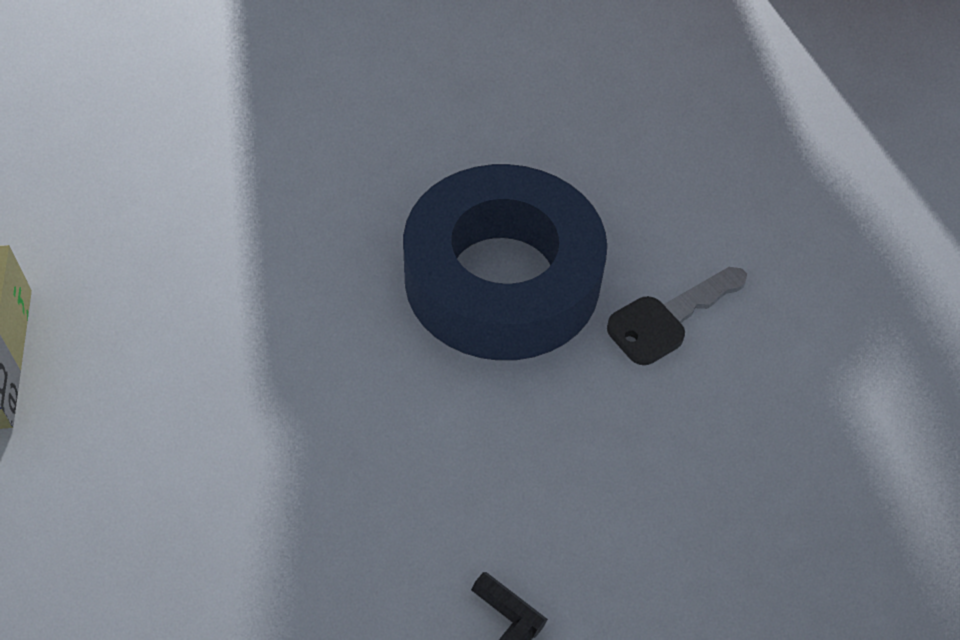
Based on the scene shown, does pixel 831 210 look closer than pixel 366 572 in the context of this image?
No

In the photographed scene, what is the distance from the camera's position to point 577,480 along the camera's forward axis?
0.314 meters

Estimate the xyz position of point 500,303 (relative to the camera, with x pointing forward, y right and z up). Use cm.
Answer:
(32.4, 0.6, 0.5)

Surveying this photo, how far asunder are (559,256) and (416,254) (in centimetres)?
4.2

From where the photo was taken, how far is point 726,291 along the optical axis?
0.350 metres

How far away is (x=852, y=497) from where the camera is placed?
31.3 cm

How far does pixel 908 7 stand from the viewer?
431 mm

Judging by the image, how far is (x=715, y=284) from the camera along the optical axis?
0.350 m

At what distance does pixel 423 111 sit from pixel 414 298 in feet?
0.283

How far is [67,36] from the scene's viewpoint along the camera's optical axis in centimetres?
40.9

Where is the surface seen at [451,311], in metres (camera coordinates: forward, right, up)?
(0.322, -0.008, 0.002)

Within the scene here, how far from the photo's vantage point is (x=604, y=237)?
13.33 inches

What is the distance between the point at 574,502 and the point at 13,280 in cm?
17.2

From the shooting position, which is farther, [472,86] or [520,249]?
[472,86]

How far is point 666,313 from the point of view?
0.343 m

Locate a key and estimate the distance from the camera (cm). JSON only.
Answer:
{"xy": [667, 318], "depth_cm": 34.2}

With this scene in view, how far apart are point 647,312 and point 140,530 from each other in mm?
157

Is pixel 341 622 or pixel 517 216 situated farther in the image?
pixel 517 216
